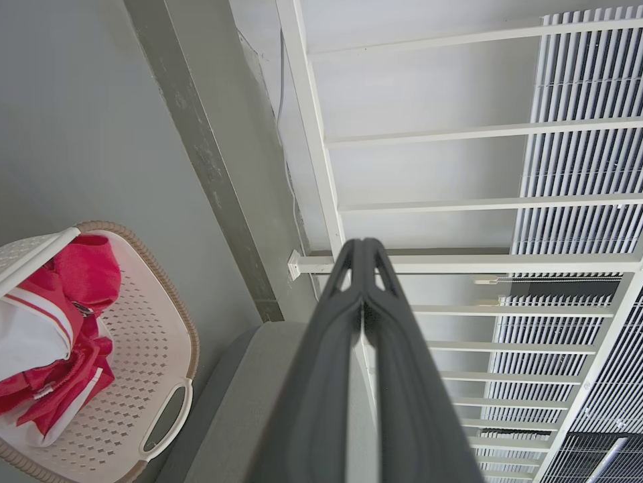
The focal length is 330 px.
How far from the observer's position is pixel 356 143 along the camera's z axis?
76.5 centimetres

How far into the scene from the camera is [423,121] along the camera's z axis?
0.93 metres

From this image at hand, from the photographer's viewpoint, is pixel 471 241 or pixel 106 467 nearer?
pixel 106 467

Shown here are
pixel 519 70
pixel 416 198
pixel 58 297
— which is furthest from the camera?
pixel 416 198

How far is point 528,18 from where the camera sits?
2.276 ft

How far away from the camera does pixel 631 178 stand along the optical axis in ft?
2.24

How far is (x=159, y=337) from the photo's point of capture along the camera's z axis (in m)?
0.52

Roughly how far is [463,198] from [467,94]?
1.072ft

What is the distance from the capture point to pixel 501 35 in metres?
0.56

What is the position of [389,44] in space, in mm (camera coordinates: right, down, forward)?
(135, -394, 628)

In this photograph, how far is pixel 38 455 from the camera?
40.3cm

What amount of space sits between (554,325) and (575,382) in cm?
24.8

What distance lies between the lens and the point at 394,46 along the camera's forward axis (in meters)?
0.63

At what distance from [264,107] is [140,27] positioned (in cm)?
36.6

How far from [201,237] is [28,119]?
14.70 inches

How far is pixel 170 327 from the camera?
0.51 m

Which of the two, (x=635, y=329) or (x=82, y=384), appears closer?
(x=82, y=384)

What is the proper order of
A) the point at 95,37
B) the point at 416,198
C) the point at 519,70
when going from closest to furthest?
1. the point at 95,37
2. the point at 519,70
3. the point at 416,198

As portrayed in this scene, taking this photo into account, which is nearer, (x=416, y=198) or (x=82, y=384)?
(x=82, y=384)

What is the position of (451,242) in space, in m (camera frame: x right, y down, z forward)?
(0.463, 0.003, 1.138)

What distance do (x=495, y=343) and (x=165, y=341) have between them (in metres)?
1.00

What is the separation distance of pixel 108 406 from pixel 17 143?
0.36 m

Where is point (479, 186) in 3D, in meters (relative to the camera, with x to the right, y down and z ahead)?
(0.504, -0.177, 0.999)
